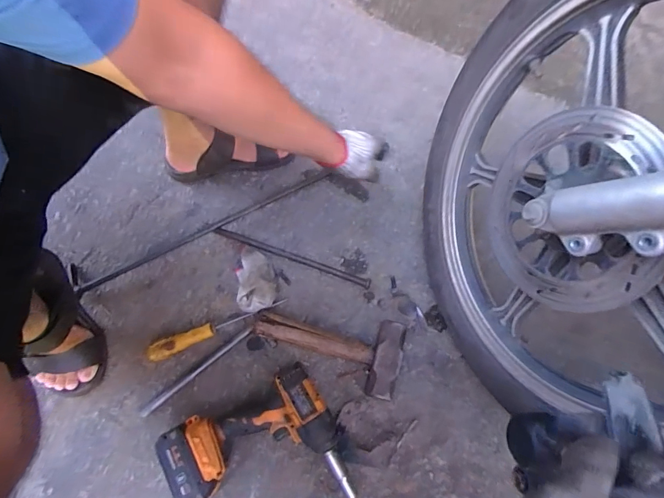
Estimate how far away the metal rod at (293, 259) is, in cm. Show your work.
Edges: (215, 230), (370, 284)
Physical span across the line of sight ≈ 31.1 cm
Span in the image = √((370 − 215)² + (284 − 230)²) = 164 px
Focal length ≈ 370 px
Depth = focal length × physical span ÷ span in the image = 370 × 31.1 ÷ 164 = 70.2 cm
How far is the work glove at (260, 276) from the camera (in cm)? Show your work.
Edges: (253, 249), (253, 313)
Physical span across the line of sight ≈ 11.4 cm
Span in the image = 313 − 249 = 64 px
Depth = focal length × physical span ÷ span in the image = 370 × 11.4 ÷ 64 = 65.9 cm
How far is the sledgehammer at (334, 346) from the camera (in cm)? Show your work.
Edges: (252, 327), (401, 365)
Physical span across the line of sight ≈ 25.7 cm
Span in the image = √((401 − 252)² + (365 − 327)²) = 154 px
Depth = focal length × physical span ÷ span in the image = 370 × 25.7 ÷ 154 = 61.7 cm
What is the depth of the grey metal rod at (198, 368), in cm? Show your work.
Edges: (140, 415), (250, 326)
Physical span across the line of sight ≈ 23.9 cm
Span in the image = √((250 − 140)² + (415 − 326)²) = 141 px
Depth = focal length × physical span ÷ span in the image = 370 × 23.9 ÷ 141 = 62.7 cm
